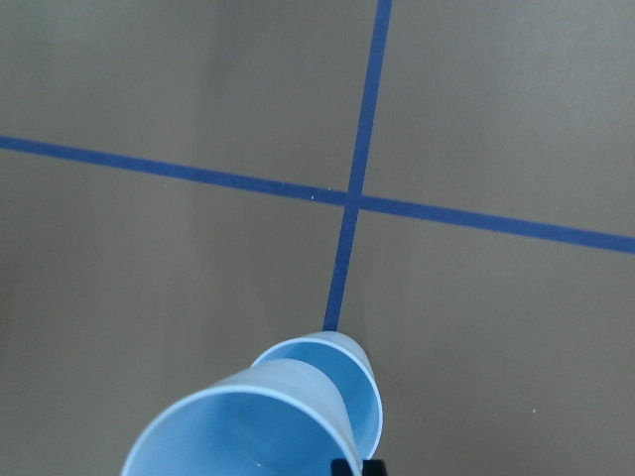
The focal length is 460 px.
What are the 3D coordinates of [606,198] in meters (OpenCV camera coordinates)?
(0.184, -0.025, 0.291)

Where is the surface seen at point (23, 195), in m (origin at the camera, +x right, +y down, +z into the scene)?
(-0.230, -0.033, 0.361)

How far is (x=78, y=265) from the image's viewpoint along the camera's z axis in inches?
13.83

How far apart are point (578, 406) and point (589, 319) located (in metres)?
0.055

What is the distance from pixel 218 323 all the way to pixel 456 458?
0.607ft

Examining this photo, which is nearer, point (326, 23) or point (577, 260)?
point (577, 260)

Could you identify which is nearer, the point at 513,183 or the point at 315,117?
the point at 513,183

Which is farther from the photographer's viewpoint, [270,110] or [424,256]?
[270,110]

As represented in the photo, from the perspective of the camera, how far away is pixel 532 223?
298mm

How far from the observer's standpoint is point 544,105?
29.9cm

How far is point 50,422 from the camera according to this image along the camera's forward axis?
1.156 ft

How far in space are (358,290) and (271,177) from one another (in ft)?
0.331

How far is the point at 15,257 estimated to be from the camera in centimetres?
36.1

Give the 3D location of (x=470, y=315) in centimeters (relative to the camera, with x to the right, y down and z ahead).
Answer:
(10.2, 5.2, 30.3)

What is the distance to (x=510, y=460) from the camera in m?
0.296

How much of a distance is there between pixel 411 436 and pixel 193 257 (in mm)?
196

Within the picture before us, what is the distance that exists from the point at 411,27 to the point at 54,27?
10.89 inches

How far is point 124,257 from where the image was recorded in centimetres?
34.5

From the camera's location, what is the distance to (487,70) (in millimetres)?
306

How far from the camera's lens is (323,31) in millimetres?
325

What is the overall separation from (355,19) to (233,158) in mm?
130
